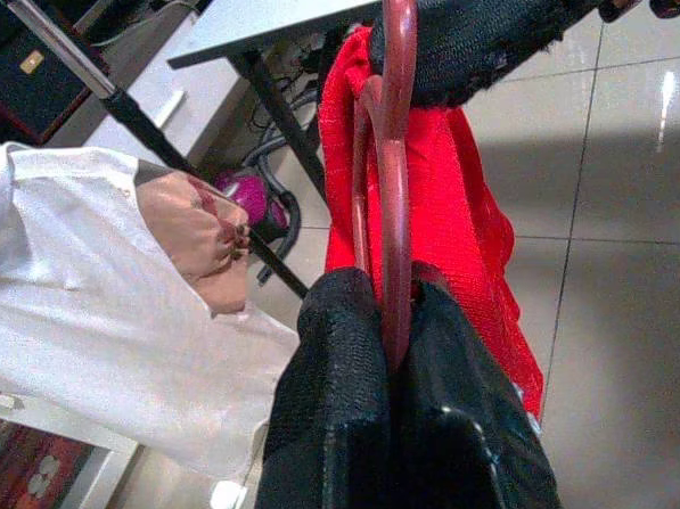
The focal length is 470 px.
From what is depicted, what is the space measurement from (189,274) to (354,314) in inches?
16.51

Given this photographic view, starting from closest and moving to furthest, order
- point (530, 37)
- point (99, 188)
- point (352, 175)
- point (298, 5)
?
point (530, 37)
point (352, 175)
point (99, 188)
point (298, 5)

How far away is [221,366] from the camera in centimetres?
58.7

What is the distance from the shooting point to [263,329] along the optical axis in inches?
23.36

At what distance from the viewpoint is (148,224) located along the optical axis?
1.371 ft

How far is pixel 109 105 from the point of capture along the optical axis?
0.499m

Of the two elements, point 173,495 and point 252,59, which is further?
point 173,495

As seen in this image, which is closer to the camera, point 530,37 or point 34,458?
point 530,37

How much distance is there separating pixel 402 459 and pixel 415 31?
2.36 inches

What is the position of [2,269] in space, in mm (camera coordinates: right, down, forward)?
(-283, 12, 383)

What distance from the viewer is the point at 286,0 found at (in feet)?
1.728

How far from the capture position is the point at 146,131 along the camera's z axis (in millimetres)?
534

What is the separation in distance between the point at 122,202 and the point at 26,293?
0.127 metres

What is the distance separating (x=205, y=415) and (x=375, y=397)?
2.072 ft

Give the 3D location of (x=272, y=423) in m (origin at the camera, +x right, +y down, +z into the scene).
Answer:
(-0.010, 0.024, 0.066)

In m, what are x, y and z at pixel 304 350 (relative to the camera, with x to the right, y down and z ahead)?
(-0.005, 0.014, 0.069)

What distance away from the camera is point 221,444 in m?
0.673

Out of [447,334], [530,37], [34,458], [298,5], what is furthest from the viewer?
[34,458]

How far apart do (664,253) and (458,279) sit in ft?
3.174

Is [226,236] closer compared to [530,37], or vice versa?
[530,37]

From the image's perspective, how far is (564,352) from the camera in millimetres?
860

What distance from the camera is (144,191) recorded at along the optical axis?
40.0cm

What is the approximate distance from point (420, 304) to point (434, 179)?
0.049m
